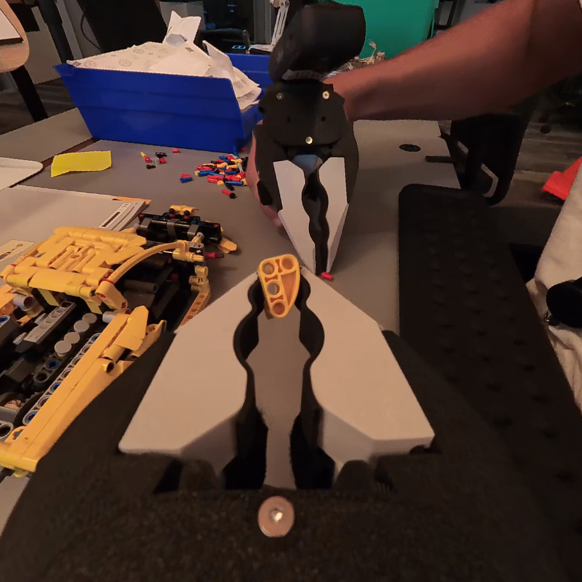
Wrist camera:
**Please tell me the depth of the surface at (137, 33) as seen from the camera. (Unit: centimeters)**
Depth: 120.1cm.

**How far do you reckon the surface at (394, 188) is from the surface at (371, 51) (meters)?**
That's roughly 1.022m.

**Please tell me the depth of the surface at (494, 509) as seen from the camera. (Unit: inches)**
Looks like 2.1in.

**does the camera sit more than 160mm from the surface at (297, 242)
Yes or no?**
yes

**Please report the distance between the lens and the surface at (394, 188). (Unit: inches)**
Around 16.7in.

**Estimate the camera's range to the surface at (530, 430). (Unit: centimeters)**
The camera is 16.8cm from the surface at (530, 430).

